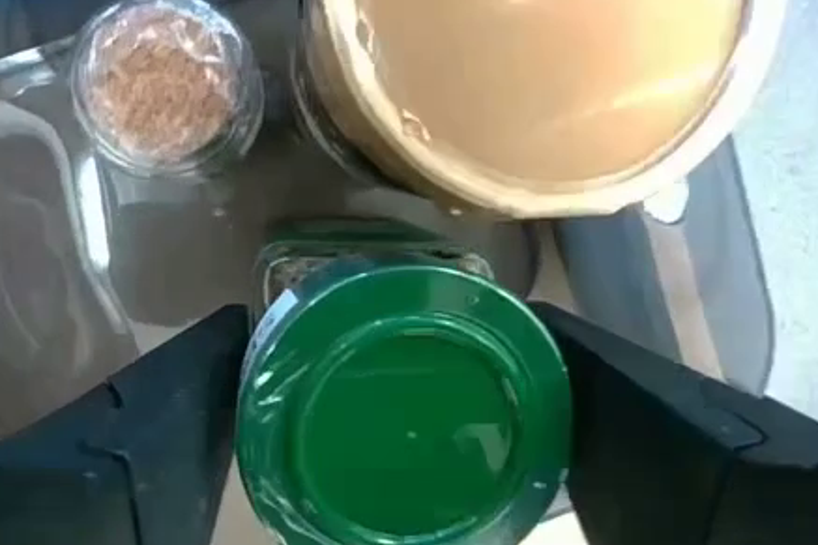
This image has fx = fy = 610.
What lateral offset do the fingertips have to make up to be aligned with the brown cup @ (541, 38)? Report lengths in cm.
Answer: right: 1.3 centimetres
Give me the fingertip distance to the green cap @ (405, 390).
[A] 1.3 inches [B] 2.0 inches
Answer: A
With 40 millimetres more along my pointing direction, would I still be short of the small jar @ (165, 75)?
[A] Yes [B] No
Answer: B
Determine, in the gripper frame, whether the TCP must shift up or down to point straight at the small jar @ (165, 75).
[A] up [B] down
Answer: A
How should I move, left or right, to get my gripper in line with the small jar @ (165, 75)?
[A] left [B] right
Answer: A
